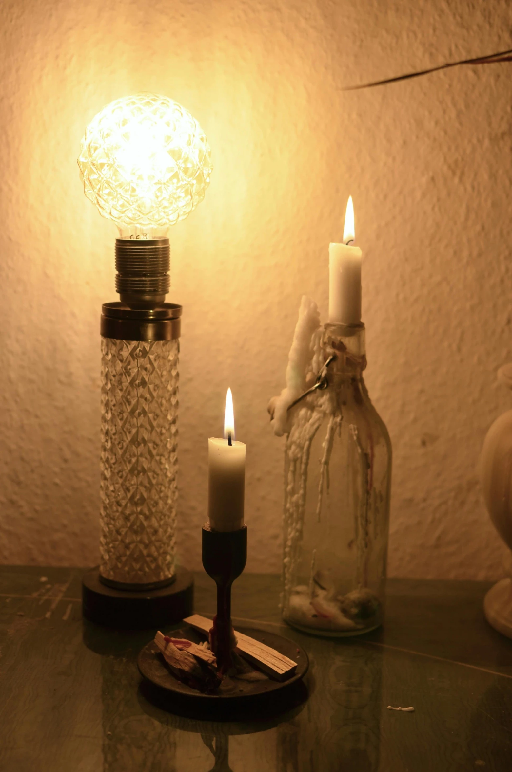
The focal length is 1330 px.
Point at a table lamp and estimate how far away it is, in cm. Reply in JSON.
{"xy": [140, 356], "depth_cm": 92.8}
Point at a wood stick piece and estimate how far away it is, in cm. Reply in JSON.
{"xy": [252, 651], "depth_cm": 86.9}
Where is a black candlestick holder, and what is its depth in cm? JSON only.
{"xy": [224, 575], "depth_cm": 83.4}
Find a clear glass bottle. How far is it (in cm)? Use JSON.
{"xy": [336, 498], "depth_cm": 93.1}
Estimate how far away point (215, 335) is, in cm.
103.2
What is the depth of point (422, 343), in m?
1.023
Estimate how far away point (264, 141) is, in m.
1.002
